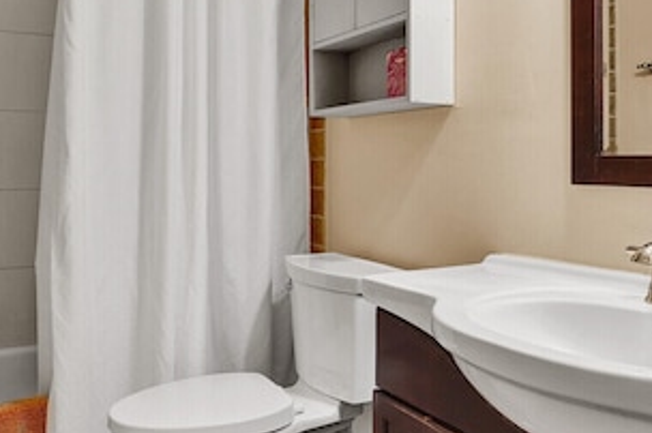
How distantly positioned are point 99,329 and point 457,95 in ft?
4.00

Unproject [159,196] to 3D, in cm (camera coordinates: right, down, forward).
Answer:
(-51, -6, 210)

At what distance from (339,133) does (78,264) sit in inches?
35.4

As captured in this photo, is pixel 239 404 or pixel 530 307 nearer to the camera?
pixel 530 307

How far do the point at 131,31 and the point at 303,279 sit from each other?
0.90 metres

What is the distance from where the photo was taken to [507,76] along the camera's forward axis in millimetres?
1567

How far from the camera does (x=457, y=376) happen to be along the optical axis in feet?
3.70

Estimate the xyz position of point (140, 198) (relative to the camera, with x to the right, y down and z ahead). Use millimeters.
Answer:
(-566, -57, 2095)

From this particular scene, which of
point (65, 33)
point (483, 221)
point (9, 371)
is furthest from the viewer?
point (9, 371)

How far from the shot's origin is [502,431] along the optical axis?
1.04 meters

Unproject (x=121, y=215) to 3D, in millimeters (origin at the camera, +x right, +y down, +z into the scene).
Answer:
(-615, -5, 2063)

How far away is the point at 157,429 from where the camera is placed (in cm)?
163

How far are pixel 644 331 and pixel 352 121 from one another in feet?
4.13

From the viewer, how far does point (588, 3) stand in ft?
4.42

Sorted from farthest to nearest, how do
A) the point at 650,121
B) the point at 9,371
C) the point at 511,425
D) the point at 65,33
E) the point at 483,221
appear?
the point at 9,371 → the point at 65,33 → the point at 483,221 → the point at 650,121 → the point at 511,425

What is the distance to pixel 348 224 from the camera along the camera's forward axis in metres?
2.20

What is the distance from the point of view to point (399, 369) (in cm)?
127

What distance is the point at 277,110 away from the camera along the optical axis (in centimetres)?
227

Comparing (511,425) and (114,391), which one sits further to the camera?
(114,391)

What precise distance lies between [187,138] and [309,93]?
0.40 metres

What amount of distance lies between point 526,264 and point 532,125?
0.30m

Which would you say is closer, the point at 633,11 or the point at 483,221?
the point at 633,11

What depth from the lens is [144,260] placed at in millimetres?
2118
